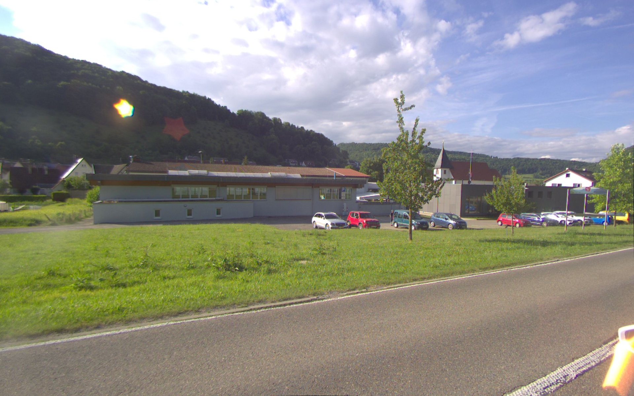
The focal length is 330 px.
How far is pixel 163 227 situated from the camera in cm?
2303

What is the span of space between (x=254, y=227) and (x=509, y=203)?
58.0 ft

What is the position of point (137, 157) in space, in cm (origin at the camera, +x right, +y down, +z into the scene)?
(-3195, -716, 5706)

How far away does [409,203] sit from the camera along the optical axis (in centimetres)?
1650

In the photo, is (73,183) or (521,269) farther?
(73,183)

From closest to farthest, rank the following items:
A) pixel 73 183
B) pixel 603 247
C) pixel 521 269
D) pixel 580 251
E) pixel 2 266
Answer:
pixel 521 269 → pixel 2 266 → pixel 580 251 → pixel 603 247 → pixel 73 183

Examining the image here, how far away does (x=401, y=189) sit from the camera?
54.7 ft

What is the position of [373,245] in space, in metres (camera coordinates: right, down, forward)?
(2.19, 1.73, 13.08)

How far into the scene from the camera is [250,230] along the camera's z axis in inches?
826

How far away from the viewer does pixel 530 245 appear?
42.8 feet

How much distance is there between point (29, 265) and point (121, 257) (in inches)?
81.1

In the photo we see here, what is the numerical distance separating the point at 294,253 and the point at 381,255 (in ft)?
9.08

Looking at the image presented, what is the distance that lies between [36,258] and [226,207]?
91.6 ft

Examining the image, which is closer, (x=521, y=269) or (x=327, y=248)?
(x=521, y=269)

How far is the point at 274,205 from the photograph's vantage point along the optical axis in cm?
4140

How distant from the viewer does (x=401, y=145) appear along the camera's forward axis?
1562 centimetres

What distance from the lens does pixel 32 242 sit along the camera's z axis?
46.0ft

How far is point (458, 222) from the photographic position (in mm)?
32350

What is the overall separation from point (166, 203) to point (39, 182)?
69.4 meters

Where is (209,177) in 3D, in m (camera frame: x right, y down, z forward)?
(-12.59, -2.50, 37.24)

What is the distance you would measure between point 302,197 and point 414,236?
26.6 metres

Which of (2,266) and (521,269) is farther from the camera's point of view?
(2,266)

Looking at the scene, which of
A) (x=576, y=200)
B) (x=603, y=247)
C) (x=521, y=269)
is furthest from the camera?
(x=576, y=200)
